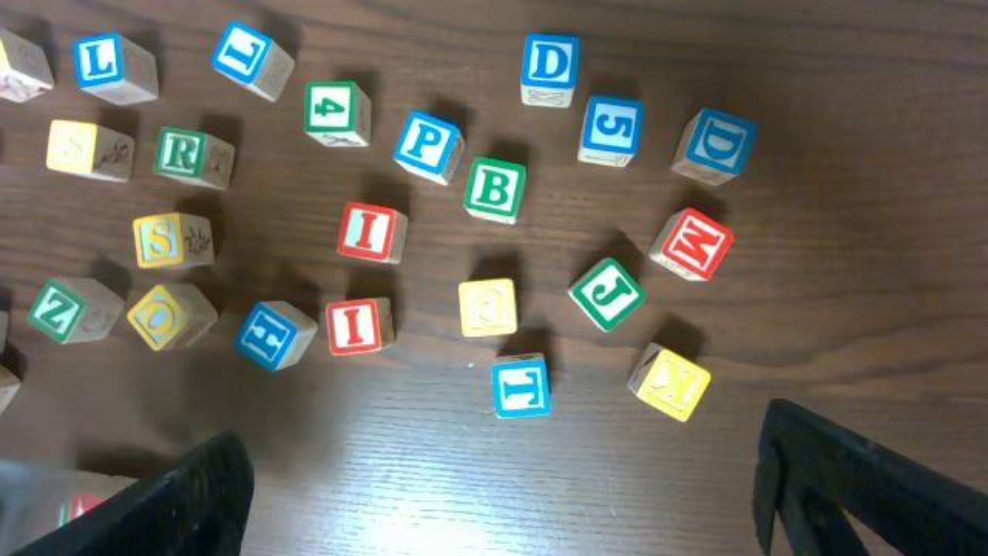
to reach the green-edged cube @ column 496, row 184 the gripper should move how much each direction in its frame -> 0.3 centimetres right, 0.1 centimetres up, 20.3 centimetres forward
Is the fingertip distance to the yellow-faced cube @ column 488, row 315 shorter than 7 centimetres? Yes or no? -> No
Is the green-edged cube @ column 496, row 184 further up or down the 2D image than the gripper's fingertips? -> Up
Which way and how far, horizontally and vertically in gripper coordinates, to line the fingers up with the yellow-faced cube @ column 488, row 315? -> 0.2 centimetres left, 6.5 centimetres down
